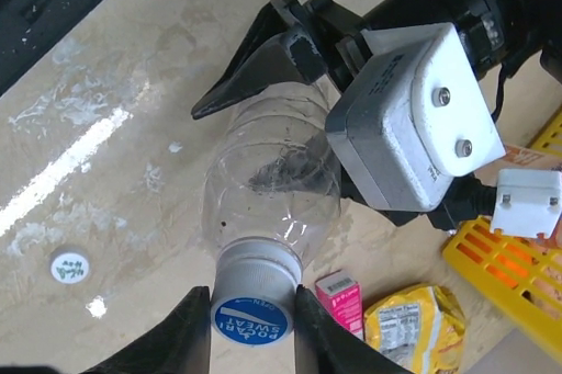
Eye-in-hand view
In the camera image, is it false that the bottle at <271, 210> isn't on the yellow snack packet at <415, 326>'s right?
no
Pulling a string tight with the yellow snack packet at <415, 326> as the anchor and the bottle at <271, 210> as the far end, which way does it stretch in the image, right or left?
left
